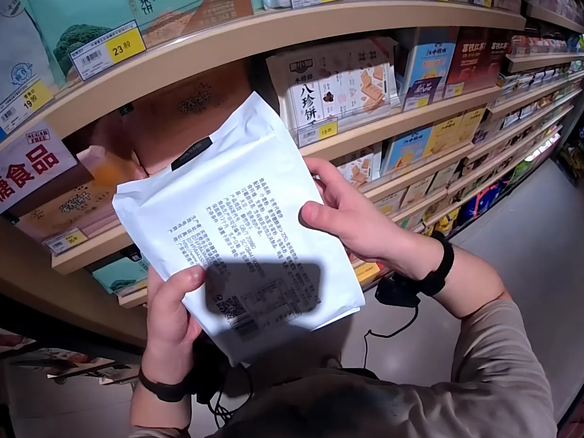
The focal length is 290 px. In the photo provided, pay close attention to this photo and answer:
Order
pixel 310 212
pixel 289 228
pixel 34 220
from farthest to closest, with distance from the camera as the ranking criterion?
pixel 34 220
pixel 289 228
pixel 310 212

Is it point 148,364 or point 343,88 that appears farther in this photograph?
point 343,88

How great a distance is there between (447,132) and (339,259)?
24.82 inches

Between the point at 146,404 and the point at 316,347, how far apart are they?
3.532 feet

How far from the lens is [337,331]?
4.497 ft

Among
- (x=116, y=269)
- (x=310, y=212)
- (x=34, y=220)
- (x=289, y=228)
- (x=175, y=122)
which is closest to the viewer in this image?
(x=310, y=212)

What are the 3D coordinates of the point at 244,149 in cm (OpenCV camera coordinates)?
(-4.0, -6.0, 24.1)

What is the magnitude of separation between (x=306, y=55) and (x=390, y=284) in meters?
0.36

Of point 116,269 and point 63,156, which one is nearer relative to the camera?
point 63,156

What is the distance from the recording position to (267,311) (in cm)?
28.7

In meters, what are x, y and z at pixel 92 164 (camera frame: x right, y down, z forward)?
(-0.267, -0.075, 0.317)

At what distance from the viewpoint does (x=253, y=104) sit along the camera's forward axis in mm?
261

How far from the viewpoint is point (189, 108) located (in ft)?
1.43

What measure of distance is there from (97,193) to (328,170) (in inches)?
13.27

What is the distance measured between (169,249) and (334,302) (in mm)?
180

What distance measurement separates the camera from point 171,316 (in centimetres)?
25.7

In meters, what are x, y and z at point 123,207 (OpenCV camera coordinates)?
(-0.157, -0.011, 0.237)

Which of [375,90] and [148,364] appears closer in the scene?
[148,364]

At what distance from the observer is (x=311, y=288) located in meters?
0.29

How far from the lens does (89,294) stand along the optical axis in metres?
0.55

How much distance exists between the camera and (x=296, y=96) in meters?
0.43

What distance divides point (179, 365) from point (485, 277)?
1.323 feet

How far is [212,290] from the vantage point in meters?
0.27
